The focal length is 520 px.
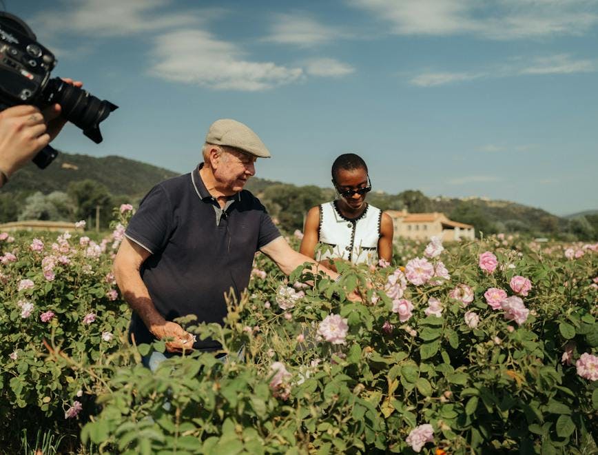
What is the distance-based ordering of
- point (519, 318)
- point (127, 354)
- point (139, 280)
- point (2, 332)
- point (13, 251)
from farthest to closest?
point (13, 251) > point (2, 332) > point (139, 280) > point (519, 318) > point (127, 354)

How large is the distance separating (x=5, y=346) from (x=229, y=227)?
1874 millimetres

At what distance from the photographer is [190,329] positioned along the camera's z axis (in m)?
1.58

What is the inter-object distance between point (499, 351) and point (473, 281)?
0.29 metres

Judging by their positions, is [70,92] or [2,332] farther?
[2,332]

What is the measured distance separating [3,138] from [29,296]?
2.62 metres

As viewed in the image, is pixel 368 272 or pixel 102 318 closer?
pixel 368 272

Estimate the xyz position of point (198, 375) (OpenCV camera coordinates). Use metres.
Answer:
(-0.30, 0.45, 1.59)

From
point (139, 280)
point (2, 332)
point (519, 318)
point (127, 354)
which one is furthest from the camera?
point (2, 332)

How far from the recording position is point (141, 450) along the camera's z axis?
4.08 feet

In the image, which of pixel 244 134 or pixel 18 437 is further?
pixel 18 437

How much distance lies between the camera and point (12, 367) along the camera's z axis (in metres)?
3.42

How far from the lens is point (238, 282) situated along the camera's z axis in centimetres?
280

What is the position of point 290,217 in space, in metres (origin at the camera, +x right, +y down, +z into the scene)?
(-1.31, -1.52, 79.69)

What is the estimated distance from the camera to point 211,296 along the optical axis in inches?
107

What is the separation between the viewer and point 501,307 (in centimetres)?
192

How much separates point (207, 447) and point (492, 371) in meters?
0.96

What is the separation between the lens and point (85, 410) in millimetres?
3736

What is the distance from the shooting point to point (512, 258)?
90.7 inches

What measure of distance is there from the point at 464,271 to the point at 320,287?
635 mm

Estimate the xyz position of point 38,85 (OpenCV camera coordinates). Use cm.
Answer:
(-75, -41, 152)

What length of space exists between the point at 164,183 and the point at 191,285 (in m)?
0.54

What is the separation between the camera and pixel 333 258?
2.18m
